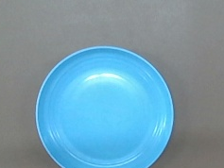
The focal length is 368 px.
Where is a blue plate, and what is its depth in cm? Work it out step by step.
Pixel: (105, 114)
Edges: (35, 114), (174, 114)
Span in the image = 174 − 35 = 139 px
Actual span ≈ 19.8 cm
Distance = focal length × actual span / span in the image = 368 × 19.8 / 139 = 52.4 cm
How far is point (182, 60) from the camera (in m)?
0.537
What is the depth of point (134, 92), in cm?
53.8
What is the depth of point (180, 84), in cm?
54.3
